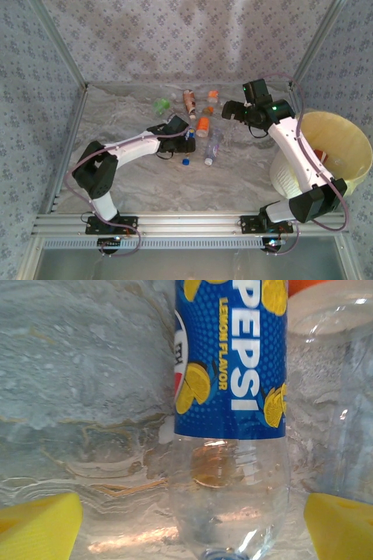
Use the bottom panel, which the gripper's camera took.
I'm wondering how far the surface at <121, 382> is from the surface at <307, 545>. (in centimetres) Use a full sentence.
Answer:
The real-world distance between the surface at <307, 545> and the surface at <121, 382> is approximately 18.3cm.
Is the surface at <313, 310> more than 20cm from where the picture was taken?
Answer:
Nope
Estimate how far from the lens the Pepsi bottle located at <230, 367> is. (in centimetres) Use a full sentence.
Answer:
In this image, the depth of the Pepsi bottle located at <230, 367> is roughly 9.3cm.
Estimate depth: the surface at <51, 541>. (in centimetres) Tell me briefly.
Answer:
The depth at the surface at <51, 541> is 7.5cm.
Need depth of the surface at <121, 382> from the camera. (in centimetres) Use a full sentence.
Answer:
Seen from the camera, the surface at <121, 382> lies at a depth of 14.0cm.
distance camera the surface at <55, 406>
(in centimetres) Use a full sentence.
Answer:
From where the picture was taken, the surface at <55, 406> is about 13.2cm away.
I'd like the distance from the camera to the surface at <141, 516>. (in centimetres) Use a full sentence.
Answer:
Looking through the camera, the surface at <141, 516> is about 14.6cm away.
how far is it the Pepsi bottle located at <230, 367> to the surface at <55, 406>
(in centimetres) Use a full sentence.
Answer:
The 3D distance between the Pepsi bottle located at <230, 367> and the surface at <55, 406> comes to 10.3cm.
